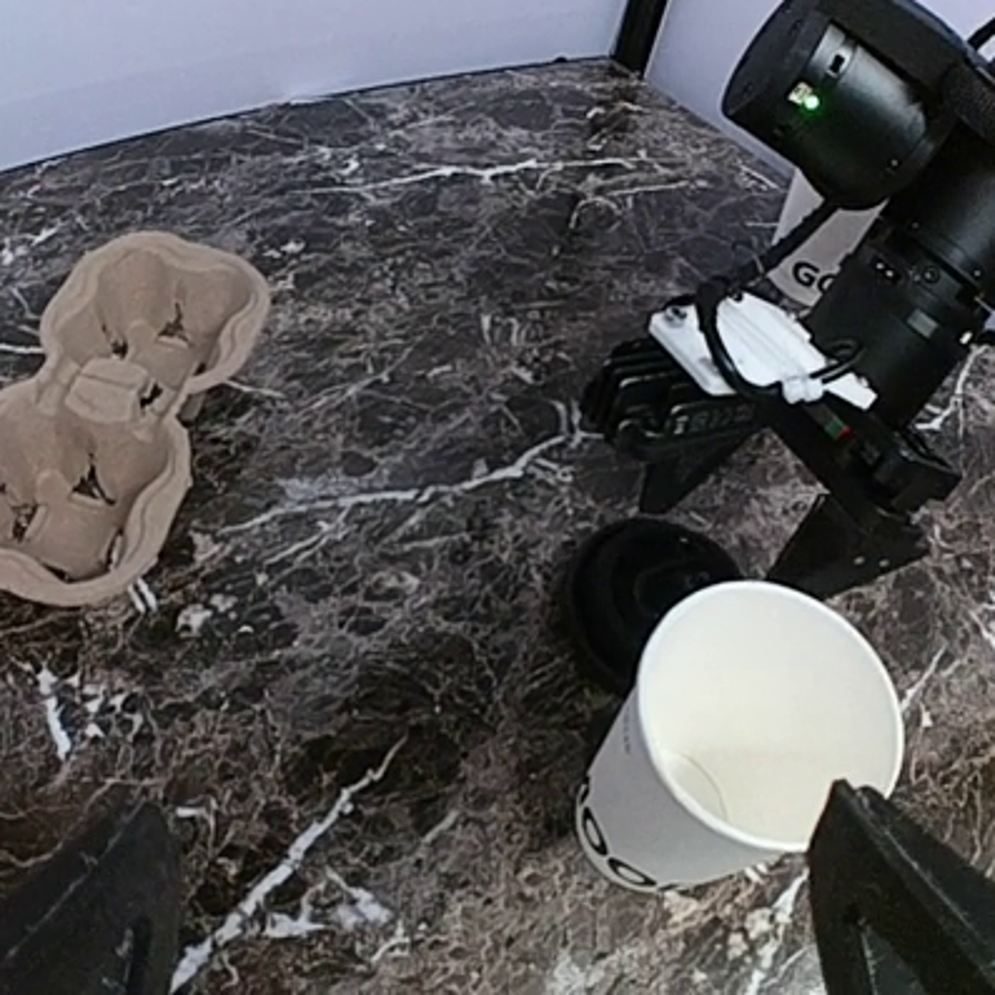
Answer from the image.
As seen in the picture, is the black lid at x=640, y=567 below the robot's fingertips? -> no
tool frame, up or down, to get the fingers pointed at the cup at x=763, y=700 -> down
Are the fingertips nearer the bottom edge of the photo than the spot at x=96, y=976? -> no
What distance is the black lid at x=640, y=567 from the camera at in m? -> 0.368
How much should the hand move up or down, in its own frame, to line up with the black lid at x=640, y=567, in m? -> down by 0.130
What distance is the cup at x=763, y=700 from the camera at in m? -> 0.288
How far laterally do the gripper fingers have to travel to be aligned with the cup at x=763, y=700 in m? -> right by 0.100
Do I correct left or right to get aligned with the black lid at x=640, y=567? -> right
